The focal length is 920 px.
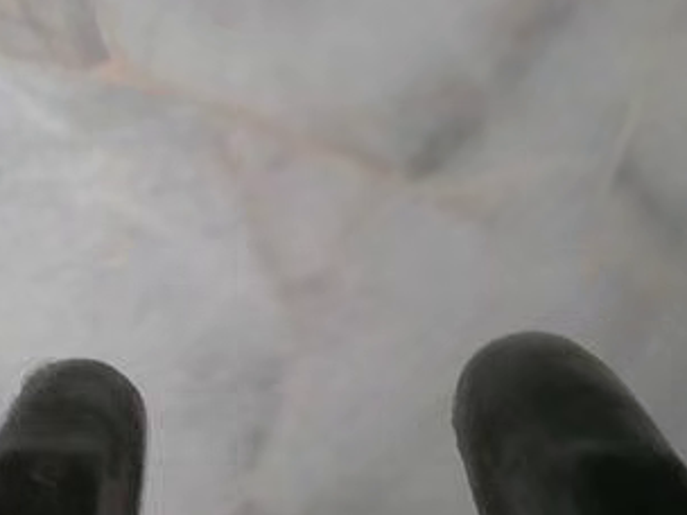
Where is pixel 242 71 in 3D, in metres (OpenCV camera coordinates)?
(-0.071, -0.128, 0.653)

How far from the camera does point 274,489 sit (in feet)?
1.991

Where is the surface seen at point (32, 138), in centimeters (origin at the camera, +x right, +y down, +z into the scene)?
(-21.7, -8.3, 63.6)

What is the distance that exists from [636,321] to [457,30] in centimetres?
23.4

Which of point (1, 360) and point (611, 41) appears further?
point (611, 41)

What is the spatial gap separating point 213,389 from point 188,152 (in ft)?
0.542

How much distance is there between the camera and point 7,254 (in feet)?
2.040

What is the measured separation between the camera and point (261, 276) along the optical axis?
62.9 centimetres

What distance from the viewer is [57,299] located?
618mm

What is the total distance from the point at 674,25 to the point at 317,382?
0.349 meters

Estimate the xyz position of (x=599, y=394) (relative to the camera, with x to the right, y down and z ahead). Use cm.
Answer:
(2.4, 1.3, 9.0)

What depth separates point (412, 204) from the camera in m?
0.644

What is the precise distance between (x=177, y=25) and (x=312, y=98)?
10.9 centimetres

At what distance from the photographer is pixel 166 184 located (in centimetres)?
63.6

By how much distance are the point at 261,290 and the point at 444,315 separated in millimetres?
125

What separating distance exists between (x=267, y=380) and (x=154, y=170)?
165mm

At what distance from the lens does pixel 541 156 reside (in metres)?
0.656

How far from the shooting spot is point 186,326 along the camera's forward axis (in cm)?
62.0

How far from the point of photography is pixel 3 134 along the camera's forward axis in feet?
2.086
